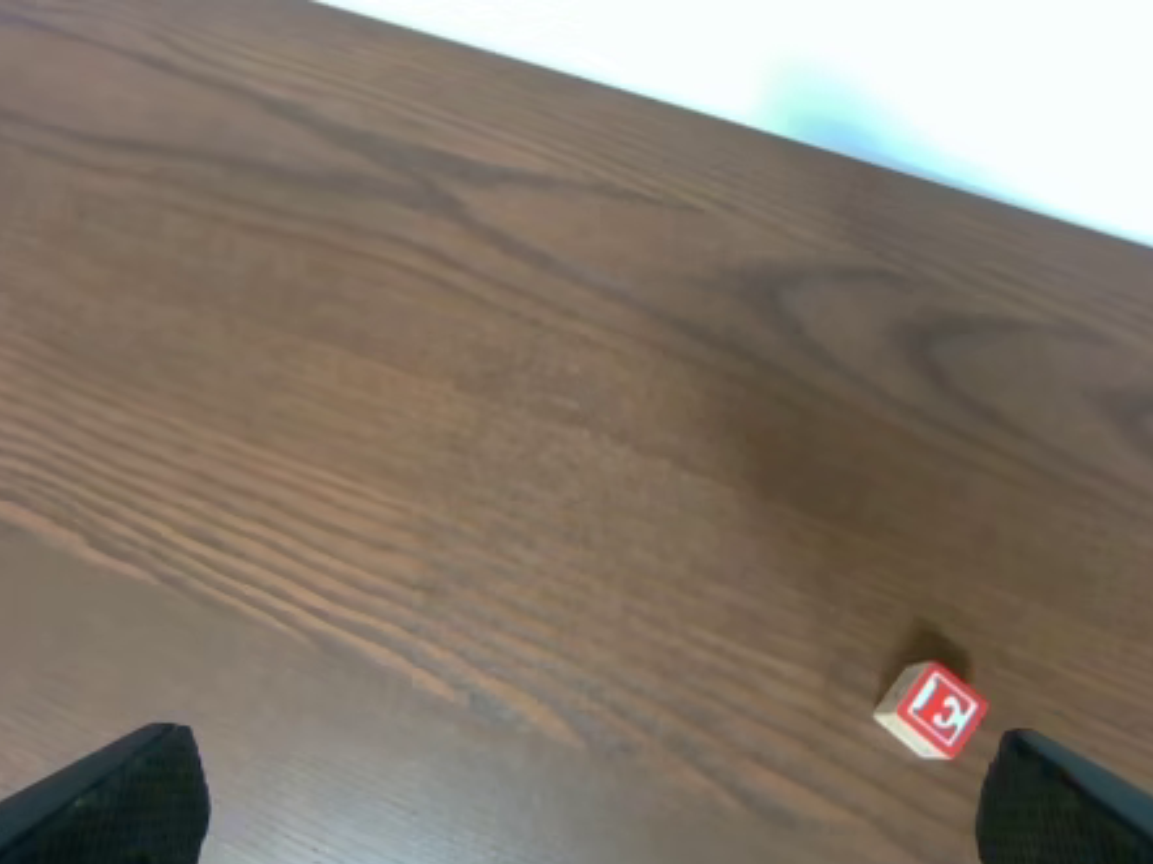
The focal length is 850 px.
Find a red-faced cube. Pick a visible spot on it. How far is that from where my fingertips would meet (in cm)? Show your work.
Where the fingertips would meet: pixel (577, 771), depth ≈ 9.5 cm
Red-faced cube: pixel (929, 708), depth ≈ 35.9 cm
Forward = object depth - fingertip depth = 35.9 - 9.5 = 26.4 cm
Right of the fingertips ≈ 14.8 cm
Down from the fingertips ≈ 6.7 cm
Total distance = sqrt(forward^2 + right^2 + down^2) = sqrt(26.4^2 + 14.8^2 + 6.7^2) = 31.0 cm
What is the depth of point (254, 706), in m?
0.388
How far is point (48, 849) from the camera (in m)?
0.070
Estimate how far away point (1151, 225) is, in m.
0.470
